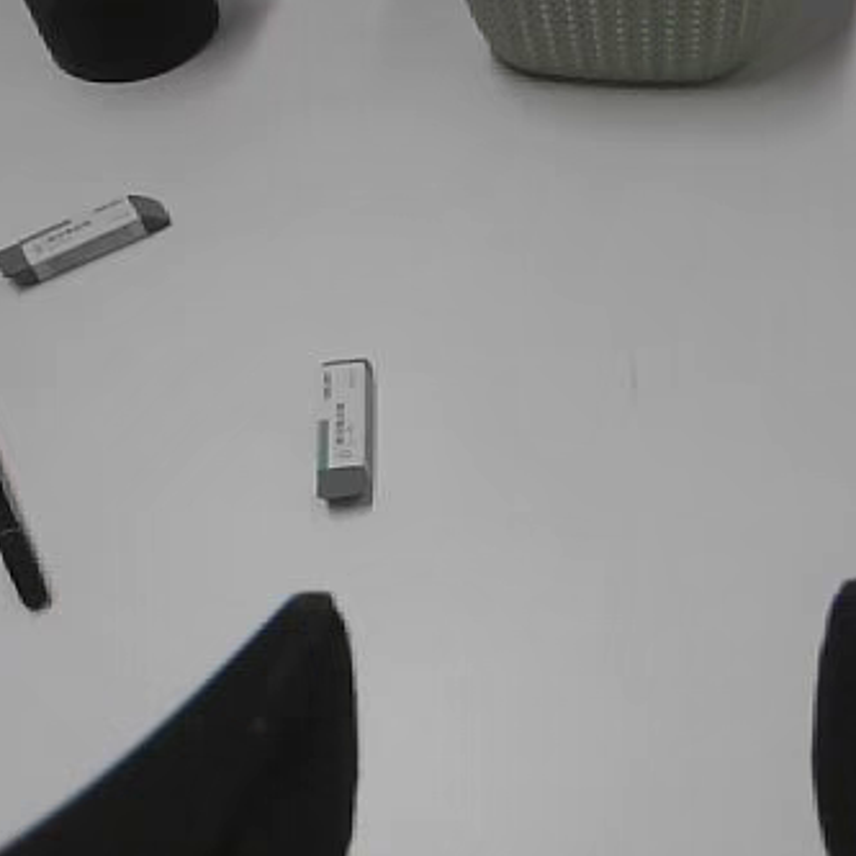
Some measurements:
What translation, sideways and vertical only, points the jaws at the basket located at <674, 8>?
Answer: Right 41 millimetres and up 17 millimetres
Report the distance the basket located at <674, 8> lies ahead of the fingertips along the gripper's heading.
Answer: About 411 millimetres
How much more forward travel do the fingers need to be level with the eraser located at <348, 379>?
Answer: About 304 millimetres
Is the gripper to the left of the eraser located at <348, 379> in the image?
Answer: No
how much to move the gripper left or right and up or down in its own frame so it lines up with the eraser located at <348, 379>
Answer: Left 78 millimetres and down 93 millimetres
